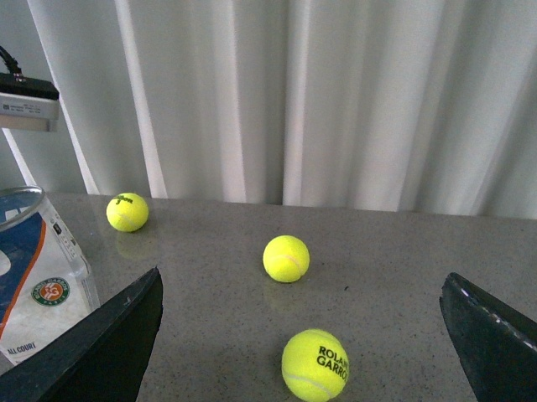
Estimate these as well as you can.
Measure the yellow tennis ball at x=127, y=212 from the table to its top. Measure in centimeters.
I'd say 6.6 centimeters.
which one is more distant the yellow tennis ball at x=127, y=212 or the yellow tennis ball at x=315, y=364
The yellow tennis ball at x=127, y=212 is further away.
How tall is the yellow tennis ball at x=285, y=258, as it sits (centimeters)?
It's 6.3 centimeters tall.
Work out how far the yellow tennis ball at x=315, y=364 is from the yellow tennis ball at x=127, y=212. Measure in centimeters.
~41.3 centimeters
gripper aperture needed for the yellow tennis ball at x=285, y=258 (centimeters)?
I'd estimate 6.6 centimeters.
